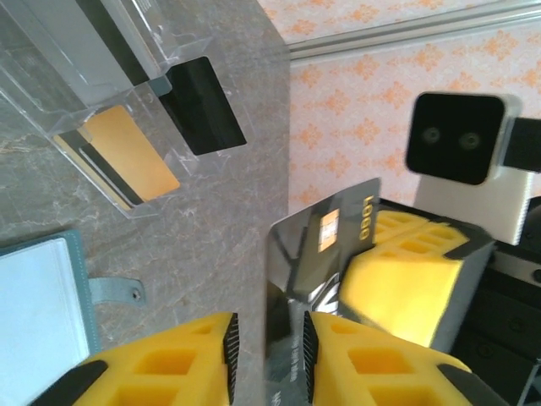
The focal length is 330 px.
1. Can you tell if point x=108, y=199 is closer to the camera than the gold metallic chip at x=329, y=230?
nope
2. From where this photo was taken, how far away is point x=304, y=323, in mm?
roughly 95 mm
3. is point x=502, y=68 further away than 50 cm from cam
yep
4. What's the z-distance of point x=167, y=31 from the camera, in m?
roughly 0.243 m
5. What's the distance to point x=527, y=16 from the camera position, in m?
roughly 0.598 m
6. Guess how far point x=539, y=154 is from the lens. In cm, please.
roughly 13.9 cm
